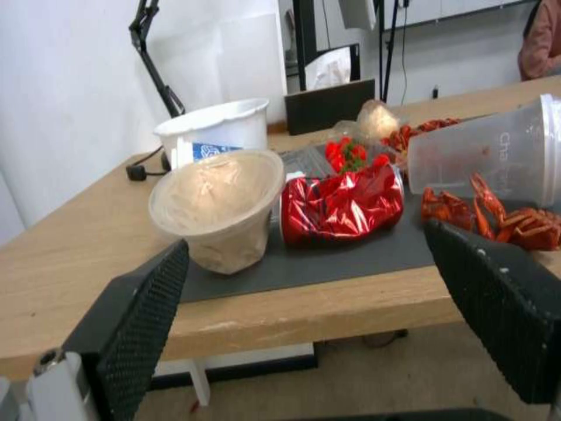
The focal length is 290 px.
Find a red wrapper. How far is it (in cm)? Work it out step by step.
Pixel: (339, 208)
Endpoints: (281, 218), (403, 193)
Size in the image = sqrt((403 - 281)^2 + (218 - 193)^2) = 125 px
Real size: about 12.5 cm
Distance from the camera = focal length * real size / size in the image = 290 * 12.5 / 125 = 29.0 cm
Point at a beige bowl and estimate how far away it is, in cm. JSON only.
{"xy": [215, 202], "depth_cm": 37.0}
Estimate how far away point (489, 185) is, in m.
0.30
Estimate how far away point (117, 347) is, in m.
0.07
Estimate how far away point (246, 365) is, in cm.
111.5
